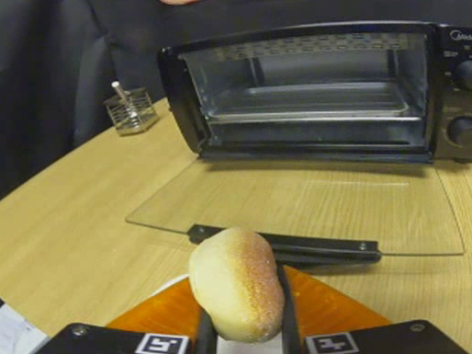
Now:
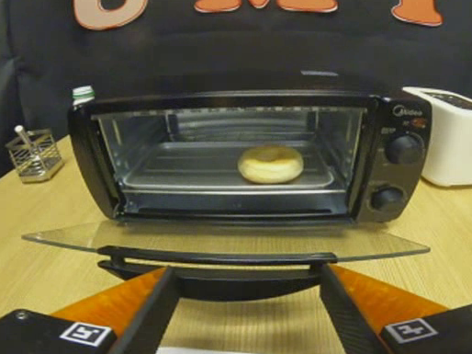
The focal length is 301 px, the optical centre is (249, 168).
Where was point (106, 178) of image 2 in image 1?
[192, 112]
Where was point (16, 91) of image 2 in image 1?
[111, 64]
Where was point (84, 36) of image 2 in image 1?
[167, 11]
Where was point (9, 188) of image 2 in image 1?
[106, 140]
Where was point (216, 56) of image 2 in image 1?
[300, 18]
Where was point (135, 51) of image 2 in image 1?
[220, 19]
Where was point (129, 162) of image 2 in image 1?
[216, 99]
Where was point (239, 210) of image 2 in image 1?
[318, 140]
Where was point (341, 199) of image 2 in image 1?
[418, 130]
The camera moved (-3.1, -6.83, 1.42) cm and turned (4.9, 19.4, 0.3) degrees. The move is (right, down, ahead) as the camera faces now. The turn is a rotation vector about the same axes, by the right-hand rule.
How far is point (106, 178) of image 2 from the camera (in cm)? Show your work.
Match in image 1: (192, 112)
Lens distortion: too large to triangulate
Depth ≈ 35.1 cm
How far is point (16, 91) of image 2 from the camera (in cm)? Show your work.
Match in image 1: (111, 64)
Lens distortion: too large to triangulate
Depth ≈ 86.3 cm
